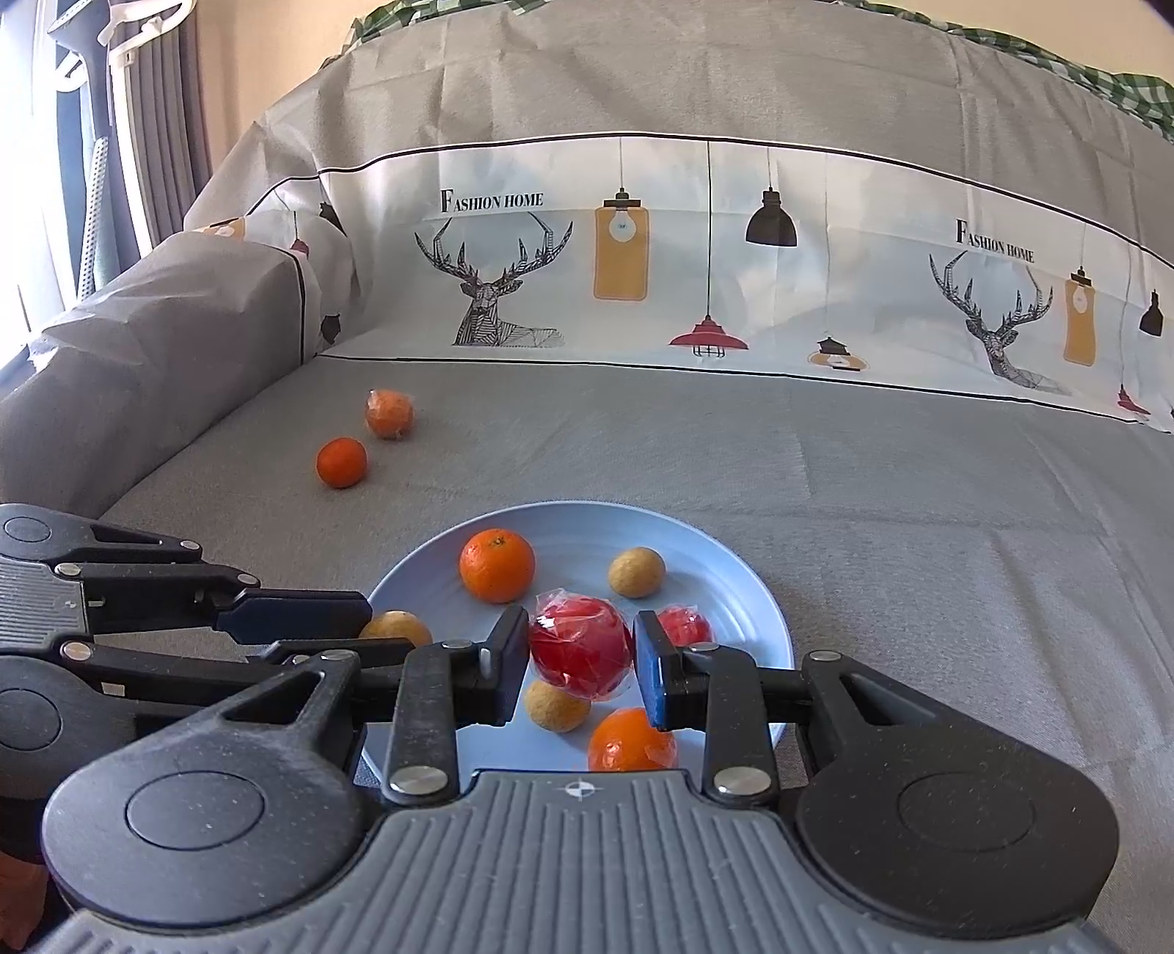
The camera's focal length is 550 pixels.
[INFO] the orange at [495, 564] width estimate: 4 centimeters
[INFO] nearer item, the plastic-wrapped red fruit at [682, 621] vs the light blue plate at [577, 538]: the plastic-wrapped red fruit
